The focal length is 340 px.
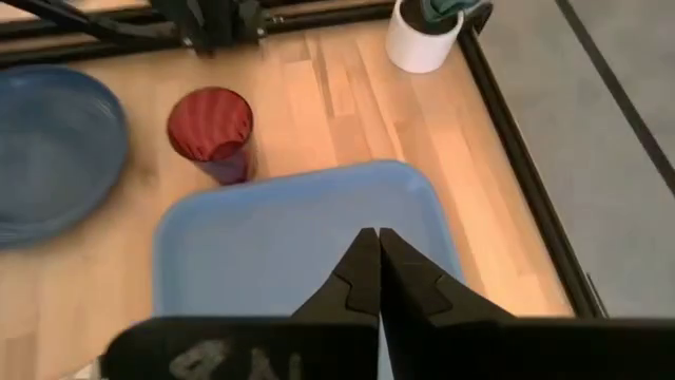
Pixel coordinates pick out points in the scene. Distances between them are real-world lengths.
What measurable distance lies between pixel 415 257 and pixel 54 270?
1.581ft

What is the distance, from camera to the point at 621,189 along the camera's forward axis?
1.376m

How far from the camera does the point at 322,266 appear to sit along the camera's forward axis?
42.1 cm

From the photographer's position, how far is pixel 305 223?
43.9 cm

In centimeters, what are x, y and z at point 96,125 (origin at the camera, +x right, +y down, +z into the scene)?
(-32.8, -9.0, 46.2)

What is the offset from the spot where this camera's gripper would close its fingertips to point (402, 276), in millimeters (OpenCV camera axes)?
(4, 0, -34)

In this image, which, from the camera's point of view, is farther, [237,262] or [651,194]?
[651,194]

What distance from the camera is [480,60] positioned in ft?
1.757

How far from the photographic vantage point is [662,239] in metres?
1.312

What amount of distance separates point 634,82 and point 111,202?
6.765ft

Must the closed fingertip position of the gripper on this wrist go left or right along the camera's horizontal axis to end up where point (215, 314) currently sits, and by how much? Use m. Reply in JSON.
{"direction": "left", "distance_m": 0.151}

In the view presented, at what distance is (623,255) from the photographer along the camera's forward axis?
50.44 inches

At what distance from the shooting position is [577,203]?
1343 mm

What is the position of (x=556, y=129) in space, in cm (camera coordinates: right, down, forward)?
(94.2, -26.3, 145.2)

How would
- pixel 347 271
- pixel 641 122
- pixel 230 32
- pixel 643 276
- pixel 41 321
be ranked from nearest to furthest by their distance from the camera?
1. pixel 347 271
2. pixel 41 321
3. pixel 230 32
4. pixel 643 276
5. pixel 641 122

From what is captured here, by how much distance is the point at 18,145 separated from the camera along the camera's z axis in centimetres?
45.0

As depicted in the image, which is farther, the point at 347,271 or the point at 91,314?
the point at 91,314

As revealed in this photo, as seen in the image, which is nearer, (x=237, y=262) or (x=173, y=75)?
(x=237, y=262)

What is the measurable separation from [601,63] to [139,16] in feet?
6.255

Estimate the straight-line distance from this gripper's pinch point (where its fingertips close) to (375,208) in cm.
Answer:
34.5

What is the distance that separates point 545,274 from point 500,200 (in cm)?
11.0

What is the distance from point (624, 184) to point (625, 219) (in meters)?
0.153

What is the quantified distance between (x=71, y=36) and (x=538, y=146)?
1541 mm

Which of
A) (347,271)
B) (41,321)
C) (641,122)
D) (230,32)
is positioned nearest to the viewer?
(347,271)

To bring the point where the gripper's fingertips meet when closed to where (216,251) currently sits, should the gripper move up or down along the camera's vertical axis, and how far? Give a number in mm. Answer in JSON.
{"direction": "down", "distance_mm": 56}

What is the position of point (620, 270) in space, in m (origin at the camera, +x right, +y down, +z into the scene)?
(1.062, 0.299, 1.262)

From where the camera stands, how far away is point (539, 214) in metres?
0.452
